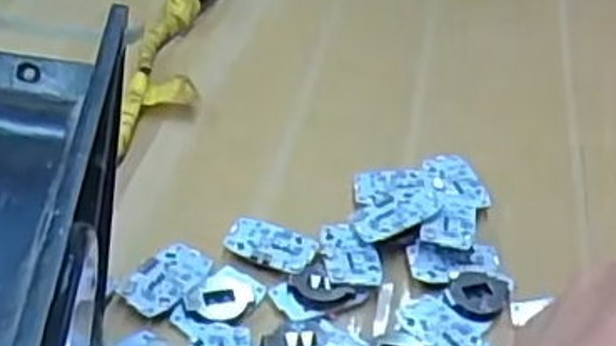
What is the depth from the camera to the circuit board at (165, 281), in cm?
29.2
